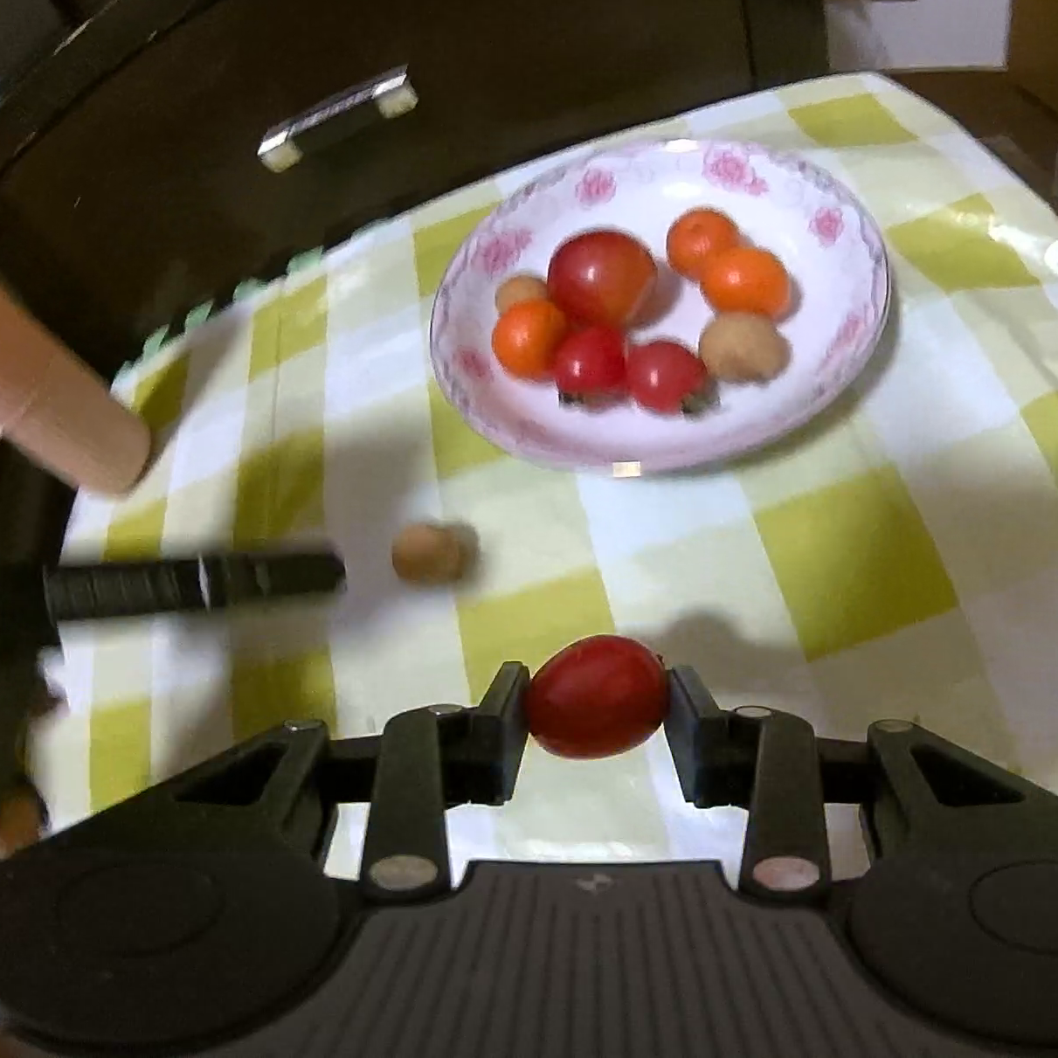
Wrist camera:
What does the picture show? A black gripper holds a small red fruit above a checked tablecloth, with a floral plate of red, orange and tan fruit-like items behind it.
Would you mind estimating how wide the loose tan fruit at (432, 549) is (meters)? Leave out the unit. 0.024
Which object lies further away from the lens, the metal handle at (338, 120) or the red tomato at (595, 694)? metal handle
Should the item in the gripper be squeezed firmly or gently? Gently
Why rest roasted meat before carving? To keep it juicy
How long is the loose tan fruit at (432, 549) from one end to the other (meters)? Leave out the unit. 0.034
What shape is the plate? Round with a wide rim
